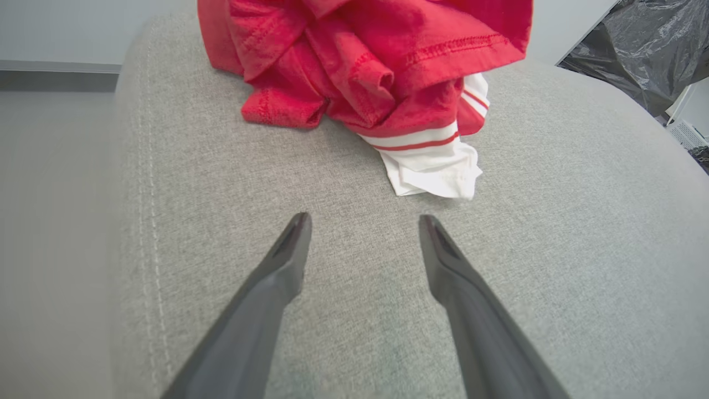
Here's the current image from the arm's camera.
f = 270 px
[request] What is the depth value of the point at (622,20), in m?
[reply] 0.819
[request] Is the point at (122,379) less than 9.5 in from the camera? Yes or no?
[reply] Yes.
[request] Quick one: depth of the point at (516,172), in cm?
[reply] 22.5
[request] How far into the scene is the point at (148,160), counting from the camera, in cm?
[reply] 16.0
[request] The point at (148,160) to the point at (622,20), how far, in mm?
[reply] 1302
